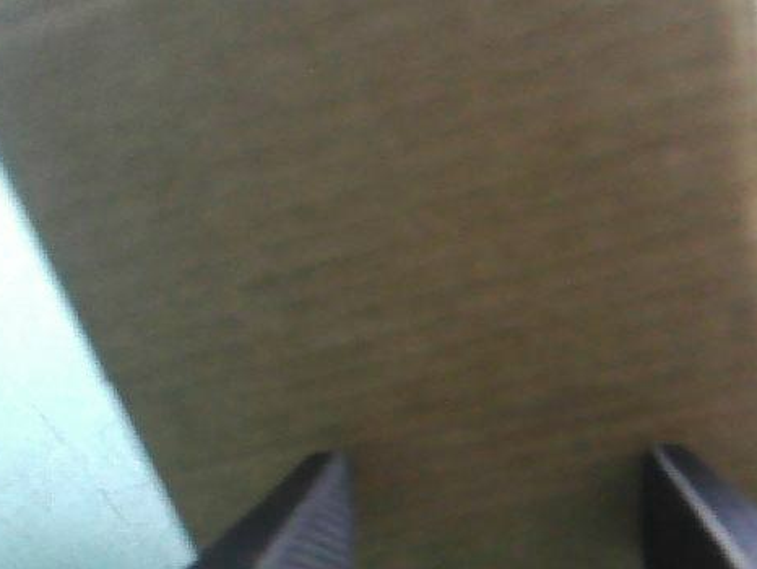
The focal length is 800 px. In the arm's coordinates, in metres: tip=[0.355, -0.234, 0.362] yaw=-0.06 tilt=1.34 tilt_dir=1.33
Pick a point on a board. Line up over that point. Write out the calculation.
Board: at (465, 191)
Spot straight below the gripper: (501, 507)
Offset right in the picture ≈ -0.030 m
Offset up in the picture ≈ 0.018 m
Picture right, in the arm's axes = (cos(yaw), sin(yaw)) = (cos(-0.06), sin(-0.06)) = (0.998, -0.060)
Picture up, in the arm's axes = (-sin(yaw), cos(yaw)) = (0.060, 0.998)
Move = offset right × picture right + offset up × picture up = -0.030 × (0.998, -0.060) + 0.018 × (0.060, 0.998) = (-0.029, 0.020) m
New position = tip + move = (0.355, -0.234) + (-0.029, 0.020) = (0.326, -0.214) m
Length of the move = √((-0.029)² + 0.020²) = 0.035 m
Lined up before the move (within 0.02 m)? 0.035 ≥ 0.02, so no
